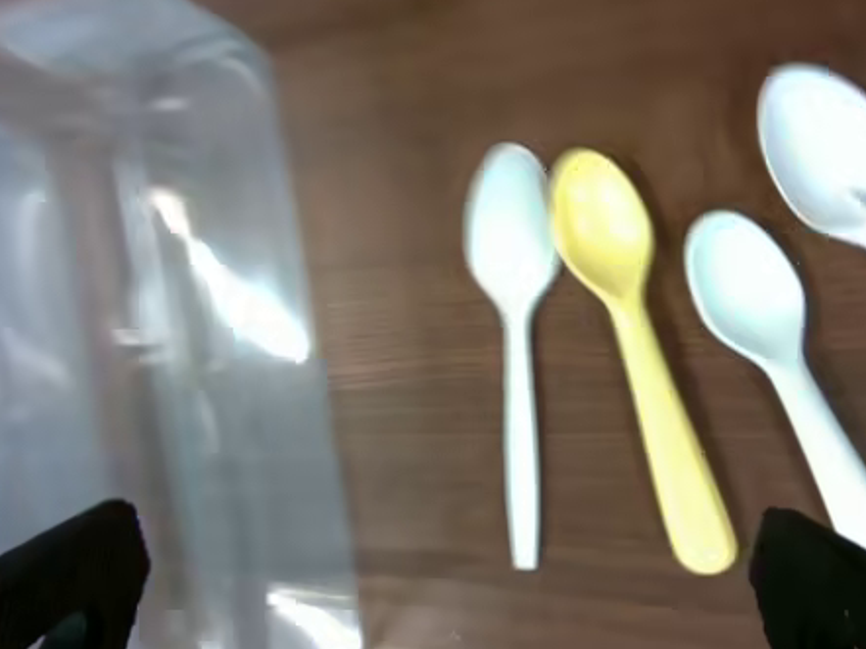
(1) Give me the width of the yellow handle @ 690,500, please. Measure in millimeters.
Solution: About 18 millimeters
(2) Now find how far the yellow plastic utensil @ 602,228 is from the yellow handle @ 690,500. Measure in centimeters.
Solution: About 10.5 centimeters
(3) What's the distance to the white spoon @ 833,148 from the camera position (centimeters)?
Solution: About 21.5 centimeters
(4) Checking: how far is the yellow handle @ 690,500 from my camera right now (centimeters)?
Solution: About 23.0 centimeters
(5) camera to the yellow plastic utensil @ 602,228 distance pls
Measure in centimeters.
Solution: About 23.8 centimeters
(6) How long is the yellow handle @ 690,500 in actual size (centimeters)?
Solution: About 10.4 centimeters
